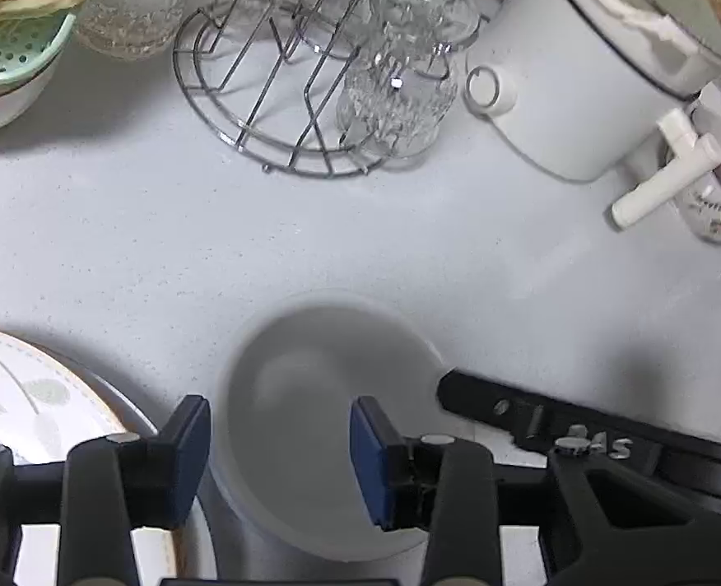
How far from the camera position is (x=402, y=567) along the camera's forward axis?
0.30 meters

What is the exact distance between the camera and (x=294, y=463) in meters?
0.30

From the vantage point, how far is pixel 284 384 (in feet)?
1.03

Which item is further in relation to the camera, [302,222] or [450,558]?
[302,222]

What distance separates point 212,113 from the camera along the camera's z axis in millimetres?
369

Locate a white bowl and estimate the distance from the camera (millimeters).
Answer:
[324,410], 320 millimeters

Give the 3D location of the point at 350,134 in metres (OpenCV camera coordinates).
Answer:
(-0.006, -0.101, 0.387)

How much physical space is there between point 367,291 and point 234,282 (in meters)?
0.08

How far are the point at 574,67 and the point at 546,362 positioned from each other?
21.1cm

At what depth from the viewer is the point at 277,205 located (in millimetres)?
362

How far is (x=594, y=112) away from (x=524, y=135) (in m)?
0.07

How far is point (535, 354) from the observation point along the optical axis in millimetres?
407

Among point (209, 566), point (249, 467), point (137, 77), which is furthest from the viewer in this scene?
point (137, 77)

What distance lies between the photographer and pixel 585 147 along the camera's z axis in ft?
1.53

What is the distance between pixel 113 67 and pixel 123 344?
185 mm

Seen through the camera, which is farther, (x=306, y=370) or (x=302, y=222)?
(x=302, y=222)

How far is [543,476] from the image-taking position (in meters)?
0.10

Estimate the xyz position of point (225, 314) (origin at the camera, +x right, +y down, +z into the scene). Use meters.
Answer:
(-0.070, 0.011, 0.317)
